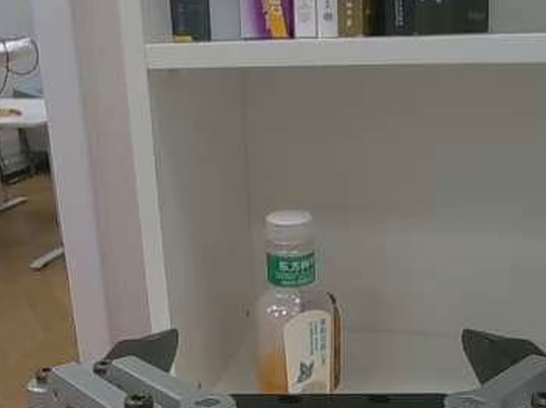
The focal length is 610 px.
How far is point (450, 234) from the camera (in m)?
0.678
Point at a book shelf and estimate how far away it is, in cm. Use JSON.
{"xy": [460, 48], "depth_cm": 39.7}
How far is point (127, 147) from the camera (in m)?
0.741
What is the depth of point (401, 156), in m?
0.669
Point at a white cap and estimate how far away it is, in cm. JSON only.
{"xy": [290, 227], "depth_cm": 49.2}
